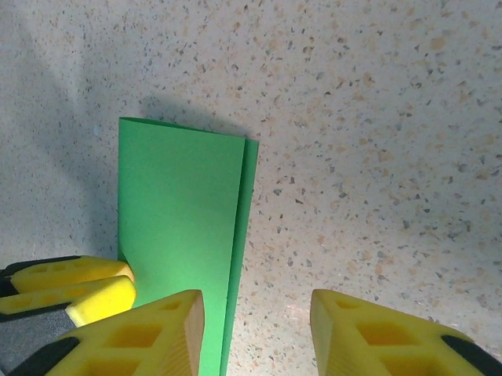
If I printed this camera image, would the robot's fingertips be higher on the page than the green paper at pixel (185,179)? no
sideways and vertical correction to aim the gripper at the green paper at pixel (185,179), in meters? left: 0.038; up: 0.004
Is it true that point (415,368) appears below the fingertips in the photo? yes
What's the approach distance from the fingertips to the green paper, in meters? 0.083
